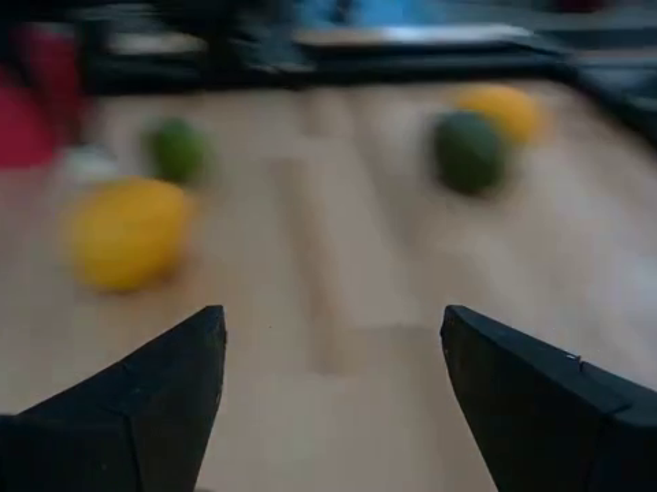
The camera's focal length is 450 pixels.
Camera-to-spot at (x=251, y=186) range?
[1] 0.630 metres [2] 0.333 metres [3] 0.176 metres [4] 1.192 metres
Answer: 2
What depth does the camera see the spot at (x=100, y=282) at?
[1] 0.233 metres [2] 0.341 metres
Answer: 1
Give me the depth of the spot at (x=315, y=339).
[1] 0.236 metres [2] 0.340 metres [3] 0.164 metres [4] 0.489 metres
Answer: 1
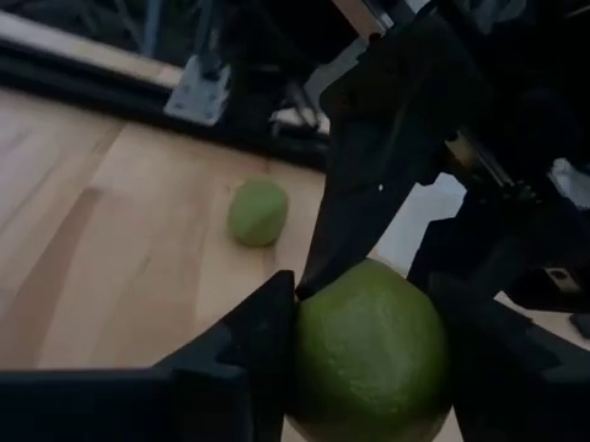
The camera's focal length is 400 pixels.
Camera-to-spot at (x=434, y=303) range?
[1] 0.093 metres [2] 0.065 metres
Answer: 1
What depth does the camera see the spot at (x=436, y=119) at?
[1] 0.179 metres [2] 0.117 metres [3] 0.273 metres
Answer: 2
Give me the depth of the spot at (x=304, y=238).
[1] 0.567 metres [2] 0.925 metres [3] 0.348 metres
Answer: 3
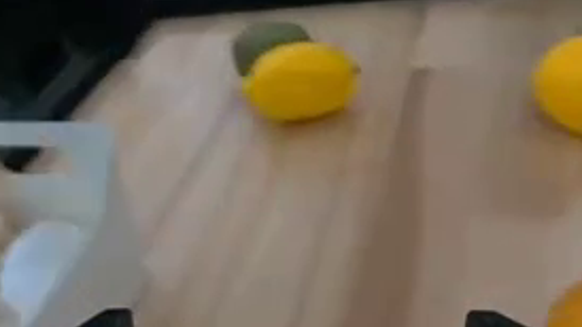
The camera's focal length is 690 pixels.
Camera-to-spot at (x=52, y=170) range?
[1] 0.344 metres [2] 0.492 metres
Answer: 1
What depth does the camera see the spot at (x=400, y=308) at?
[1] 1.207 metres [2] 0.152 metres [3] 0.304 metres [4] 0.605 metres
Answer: 3
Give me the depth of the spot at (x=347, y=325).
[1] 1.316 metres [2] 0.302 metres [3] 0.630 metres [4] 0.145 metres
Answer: 2
